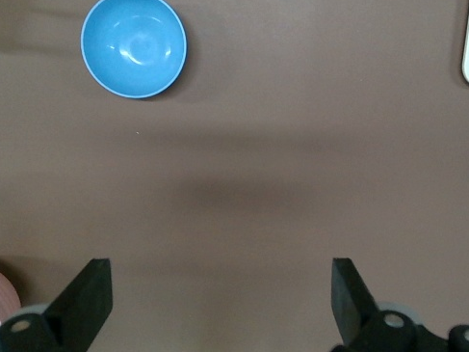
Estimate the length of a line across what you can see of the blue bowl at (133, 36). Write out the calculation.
Physical size ≈ 13.3 cm
Edges: (81, 43), (186, 43)
Size in pixels = 186 − 81 = 105 px
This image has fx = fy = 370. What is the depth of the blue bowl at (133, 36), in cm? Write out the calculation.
Depth = focal length × physical size ÷ size in pixels = 370 × 13.3 ÷ 105 = 46.9 cm
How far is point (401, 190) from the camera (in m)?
0.557
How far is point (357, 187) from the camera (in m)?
0.556
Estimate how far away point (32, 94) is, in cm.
53.5
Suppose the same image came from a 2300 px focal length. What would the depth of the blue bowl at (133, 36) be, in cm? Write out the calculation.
Depth = focal length × physical size ÷ size in pixels = 2300 × 13.3 ÷ 105 = 291.3 cm
